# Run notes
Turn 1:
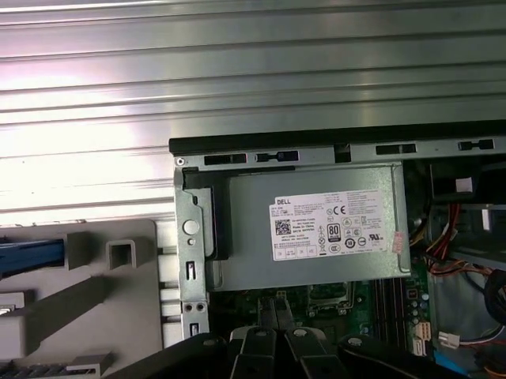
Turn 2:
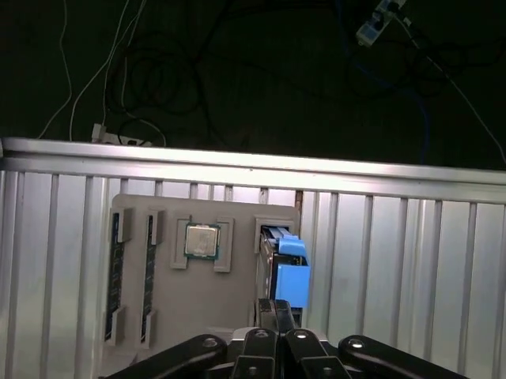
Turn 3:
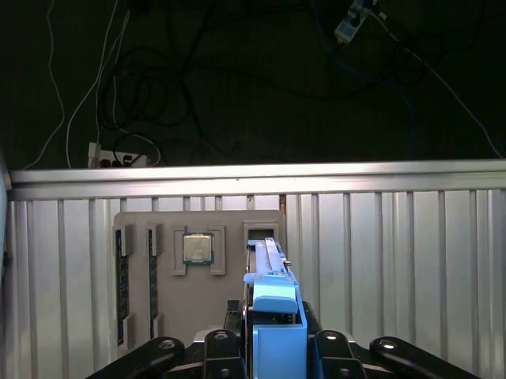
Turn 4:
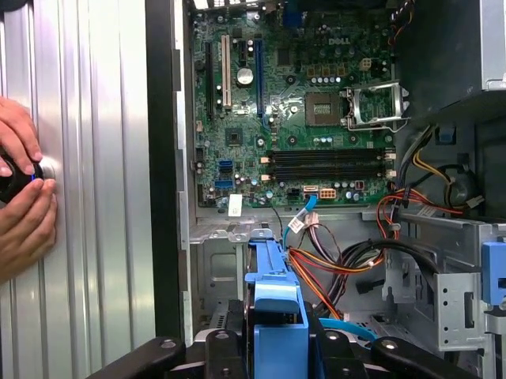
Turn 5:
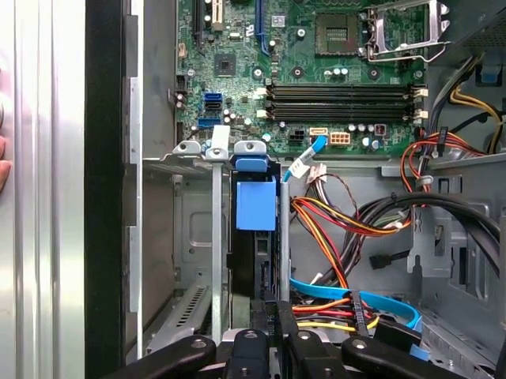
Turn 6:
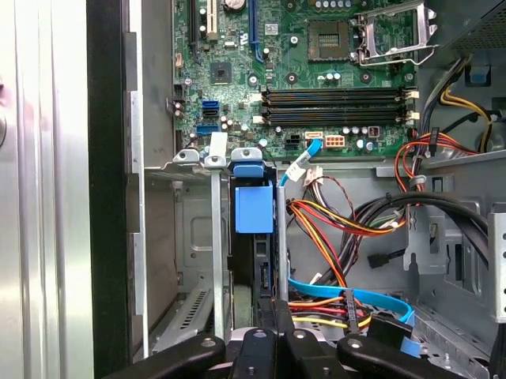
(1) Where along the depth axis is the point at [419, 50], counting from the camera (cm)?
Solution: approx. 29.7 cm
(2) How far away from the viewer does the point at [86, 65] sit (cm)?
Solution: approx. 16.2 cm
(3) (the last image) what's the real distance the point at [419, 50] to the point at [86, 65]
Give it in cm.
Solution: approx. 29.0 cm
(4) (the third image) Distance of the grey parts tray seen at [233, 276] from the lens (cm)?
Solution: approx. 38.1 cm
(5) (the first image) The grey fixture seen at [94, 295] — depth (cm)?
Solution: approx. 33.6 cm
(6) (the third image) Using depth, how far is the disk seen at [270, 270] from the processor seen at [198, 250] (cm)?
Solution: approx. 22.4 cm
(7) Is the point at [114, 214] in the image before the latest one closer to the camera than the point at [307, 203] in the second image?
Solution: yes
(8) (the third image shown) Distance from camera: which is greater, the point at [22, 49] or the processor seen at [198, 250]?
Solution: the point at [22, 49]
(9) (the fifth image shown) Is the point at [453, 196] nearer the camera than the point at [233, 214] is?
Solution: no
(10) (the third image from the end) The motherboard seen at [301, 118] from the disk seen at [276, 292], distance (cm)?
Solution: approx. 29.9 cm
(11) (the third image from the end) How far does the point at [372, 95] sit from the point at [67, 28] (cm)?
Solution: approx. 40.6 cm
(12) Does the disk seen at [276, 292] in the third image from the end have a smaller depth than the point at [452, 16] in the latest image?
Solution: yes
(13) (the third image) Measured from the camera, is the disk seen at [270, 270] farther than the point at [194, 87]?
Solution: no
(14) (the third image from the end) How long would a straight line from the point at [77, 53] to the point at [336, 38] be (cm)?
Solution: approx. 33.6 cm
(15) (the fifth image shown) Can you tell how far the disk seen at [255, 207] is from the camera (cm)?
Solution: approx. 17.0 cm
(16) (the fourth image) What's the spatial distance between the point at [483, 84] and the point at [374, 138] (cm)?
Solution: approx. 14.8 cm
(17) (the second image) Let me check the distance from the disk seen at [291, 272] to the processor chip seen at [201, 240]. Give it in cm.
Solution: approx. 16.0 cm
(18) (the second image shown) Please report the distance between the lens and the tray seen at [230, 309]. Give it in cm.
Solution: approx. 34.7 cm
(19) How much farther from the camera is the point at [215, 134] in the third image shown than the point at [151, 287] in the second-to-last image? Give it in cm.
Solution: 98.9 cm
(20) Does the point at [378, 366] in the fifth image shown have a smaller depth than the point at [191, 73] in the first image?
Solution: yes
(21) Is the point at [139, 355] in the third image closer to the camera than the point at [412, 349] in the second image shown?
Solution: yes
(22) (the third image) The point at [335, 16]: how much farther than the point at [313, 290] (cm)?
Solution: approx. 82.6 cm
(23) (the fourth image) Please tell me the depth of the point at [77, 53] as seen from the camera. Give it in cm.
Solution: approx. 40.7 cm
